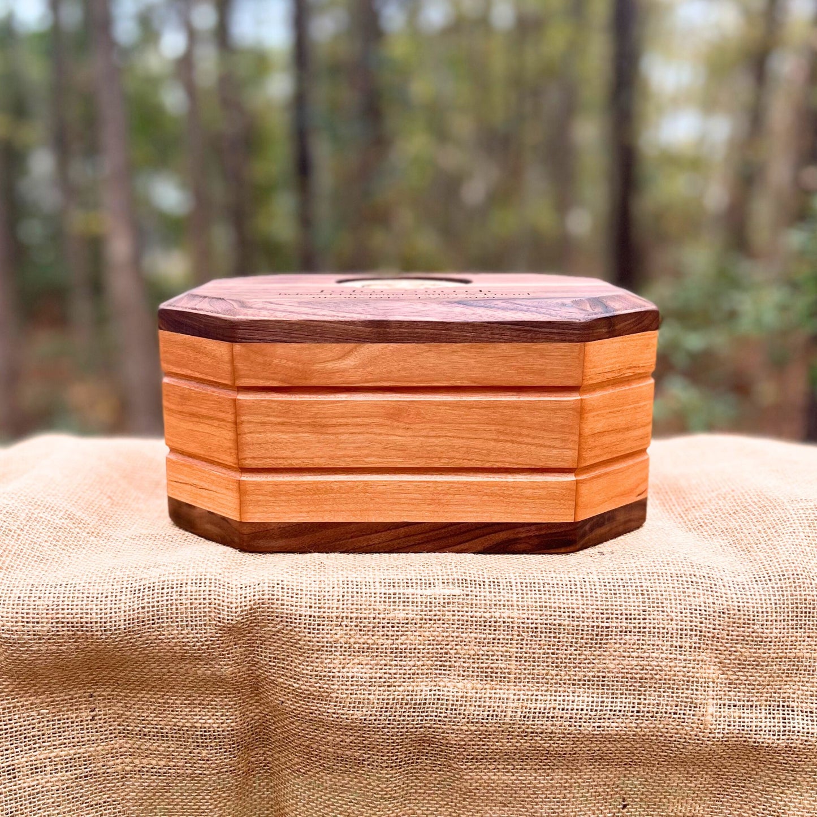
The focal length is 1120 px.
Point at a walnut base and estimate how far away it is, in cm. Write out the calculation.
Pixel: (409, 534)
Endpoints: (171, 517), (638, 527)
Apparent span = sqrt((638 - 171)**2 + (527 - 517)**2) = 467 px
Physical span ~ 25.3 cm
Distance from the camera = focal length * physical span / apparent span = 1120 * 25.3 / 467 = 60.7 cm
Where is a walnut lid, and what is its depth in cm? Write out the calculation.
Pixel: (407, 310)
Endpoints: (159, 314), (657, 310)
Apparent span = sqrt((657 - 159)**2 + (314 - 310)**2) = 498 px
Physical span ~ 25.9 cm
Distance from the camera = focal length * physical span / apparent span = 1120 * 25.9 / 498 = 58.2 cm
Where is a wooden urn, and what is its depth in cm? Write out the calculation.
Pixel: (409, 413)
Endpoints: (167, 413), (649, 413)
Apparent span = 649 - 167 = 482 px
Physical span ~ 25.3 cm
Distance from the camera = focal length * physical span / apparent span = 1120 * 25.3 / 482 = 58.8 cm
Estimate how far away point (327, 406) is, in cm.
58.5
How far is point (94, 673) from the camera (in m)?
0.58
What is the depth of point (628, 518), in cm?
63.6
